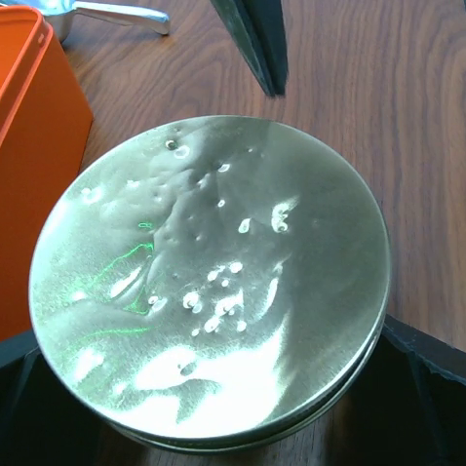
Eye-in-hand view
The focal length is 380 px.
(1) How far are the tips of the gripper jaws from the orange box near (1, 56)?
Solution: 19.8 cm.
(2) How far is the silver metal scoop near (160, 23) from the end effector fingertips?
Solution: 23.2 cm.
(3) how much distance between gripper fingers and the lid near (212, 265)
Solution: 6.9 cm.
